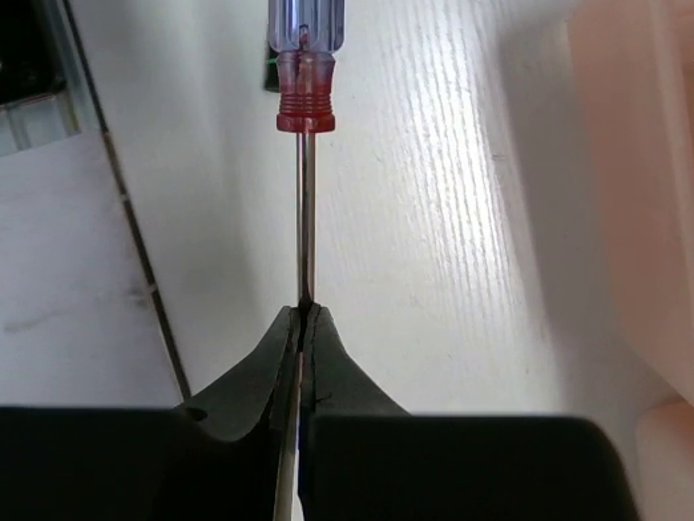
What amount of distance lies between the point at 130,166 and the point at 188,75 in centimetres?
5.9

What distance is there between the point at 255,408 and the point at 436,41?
0.246 m

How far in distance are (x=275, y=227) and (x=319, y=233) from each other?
0.97 inches

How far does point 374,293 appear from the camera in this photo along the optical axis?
29.8 centimetres

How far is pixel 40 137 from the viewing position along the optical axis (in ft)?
0.912

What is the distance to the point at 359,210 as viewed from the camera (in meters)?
0.289

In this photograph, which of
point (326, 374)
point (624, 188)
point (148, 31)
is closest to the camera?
point (326, 374)

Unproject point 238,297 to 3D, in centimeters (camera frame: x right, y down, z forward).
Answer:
(-6.2, 2.1, 29.8)

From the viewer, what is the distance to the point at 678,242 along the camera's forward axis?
0.646 ft

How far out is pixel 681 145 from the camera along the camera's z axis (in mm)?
183

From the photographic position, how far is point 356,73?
275 millimetres

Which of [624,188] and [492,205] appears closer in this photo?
[624,188]

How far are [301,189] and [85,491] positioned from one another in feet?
0.354

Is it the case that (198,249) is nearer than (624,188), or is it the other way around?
(624,188)

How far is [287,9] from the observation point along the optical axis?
0.372 feet

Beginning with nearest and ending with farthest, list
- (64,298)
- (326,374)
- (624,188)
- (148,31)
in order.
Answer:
1. (326,374)
2. (624,188)
3. (148,31)
4. (64,298)

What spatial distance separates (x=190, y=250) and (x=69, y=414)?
0.883ft

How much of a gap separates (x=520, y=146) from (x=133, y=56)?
21.3cm

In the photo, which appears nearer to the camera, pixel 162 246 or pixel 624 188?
pixel 624 188

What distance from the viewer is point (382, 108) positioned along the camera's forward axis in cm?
27.9

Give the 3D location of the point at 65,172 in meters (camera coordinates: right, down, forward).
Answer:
(-0.155, -0.049, 0.280)

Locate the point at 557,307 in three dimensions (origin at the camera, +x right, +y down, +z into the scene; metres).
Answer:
(0.120, 0.027, 0.300)

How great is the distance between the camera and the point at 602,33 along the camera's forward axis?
22.6 centimetres
